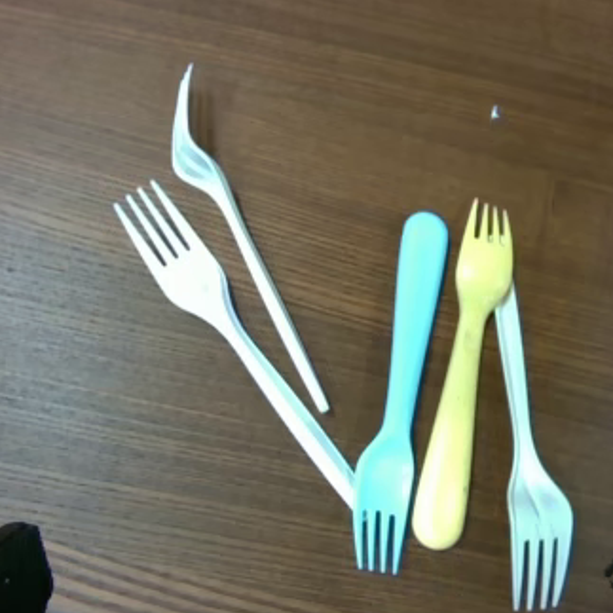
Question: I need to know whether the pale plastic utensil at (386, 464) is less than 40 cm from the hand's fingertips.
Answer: yes

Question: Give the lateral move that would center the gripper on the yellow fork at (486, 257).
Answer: Best guess: 6.6 cm right.

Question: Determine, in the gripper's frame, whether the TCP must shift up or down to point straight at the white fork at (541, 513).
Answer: To aim directly at the white fork at (541, 513), the end effector must shift, in its own frame, down.

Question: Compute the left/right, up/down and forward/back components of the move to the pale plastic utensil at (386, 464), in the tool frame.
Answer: Move 1.9 cm right, 9.1 cm down and 14.0 cm forward.

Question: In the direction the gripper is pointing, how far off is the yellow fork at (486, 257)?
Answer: I'd say 19.9 cm.

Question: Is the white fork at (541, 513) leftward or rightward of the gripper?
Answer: It's right for the white fork at (541, 513).

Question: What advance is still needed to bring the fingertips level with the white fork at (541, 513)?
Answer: Roughly 13.1 cm.

